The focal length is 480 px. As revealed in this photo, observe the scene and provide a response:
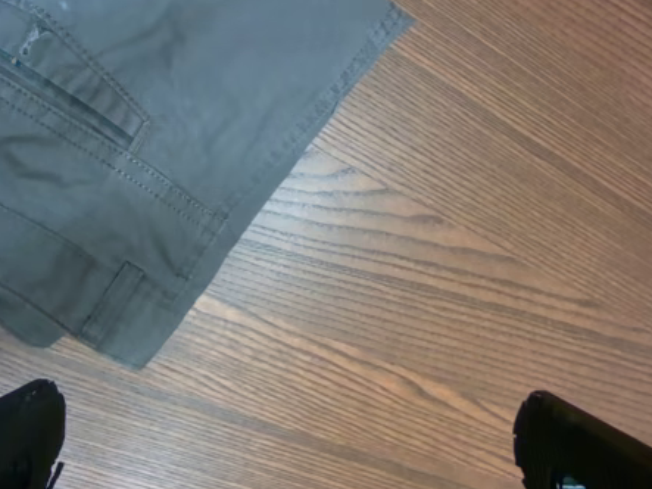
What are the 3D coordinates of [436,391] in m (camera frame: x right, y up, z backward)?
(0.089, -0.119, -0.397)

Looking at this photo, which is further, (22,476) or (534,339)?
(534,339)

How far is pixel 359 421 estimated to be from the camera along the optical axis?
375 mm

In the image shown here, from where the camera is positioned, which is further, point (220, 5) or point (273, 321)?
point (273, 321)

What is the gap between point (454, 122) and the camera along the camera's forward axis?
36.9 cm

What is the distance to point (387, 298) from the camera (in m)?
0.369

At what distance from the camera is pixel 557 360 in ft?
1.441

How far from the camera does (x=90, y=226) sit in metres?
0.231

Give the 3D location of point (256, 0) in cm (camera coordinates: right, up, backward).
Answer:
(-3.4, 12.0, -23.2)

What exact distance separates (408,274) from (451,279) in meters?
0.039

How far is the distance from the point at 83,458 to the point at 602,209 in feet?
1.496

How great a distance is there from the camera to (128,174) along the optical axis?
23.0 centimetres

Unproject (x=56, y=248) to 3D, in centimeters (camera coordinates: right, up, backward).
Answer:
(-13.4, -0.2, -22.9)

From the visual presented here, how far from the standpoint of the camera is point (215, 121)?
0.238 m

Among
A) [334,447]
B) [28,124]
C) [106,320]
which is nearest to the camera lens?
[28,124]

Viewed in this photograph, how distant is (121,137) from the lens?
0.741 feet

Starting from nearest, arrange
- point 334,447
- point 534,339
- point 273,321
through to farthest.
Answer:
point 273,321 → point 334,447 → point 534,339

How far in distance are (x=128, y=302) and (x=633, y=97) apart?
443mm

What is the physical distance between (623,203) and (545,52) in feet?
0.515

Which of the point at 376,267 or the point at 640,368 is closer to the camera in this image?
the point at 376,267

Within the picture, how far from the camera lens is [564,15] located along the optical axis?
392mm

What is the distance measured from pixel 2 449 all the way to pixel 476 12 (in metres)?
0.392

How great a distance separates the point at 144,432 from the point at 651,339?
18.33 inches
